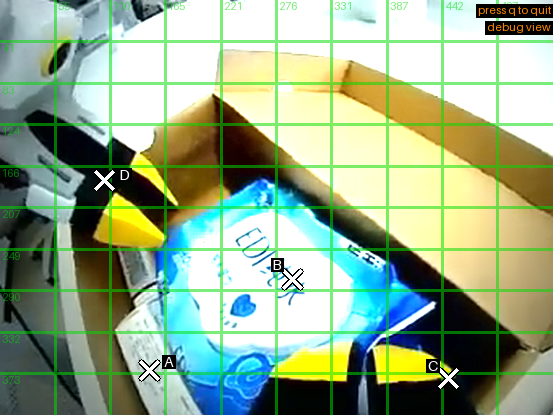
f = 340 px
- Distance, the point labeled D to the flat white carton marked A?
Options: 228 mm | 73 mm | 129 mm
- 129 mm
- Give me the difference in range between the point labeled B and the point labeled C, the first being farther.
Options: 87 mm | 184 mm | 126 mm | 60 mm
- 87 mm
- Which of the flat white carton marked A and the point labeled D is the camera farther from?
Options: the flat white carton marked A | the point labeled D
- the point labeled D
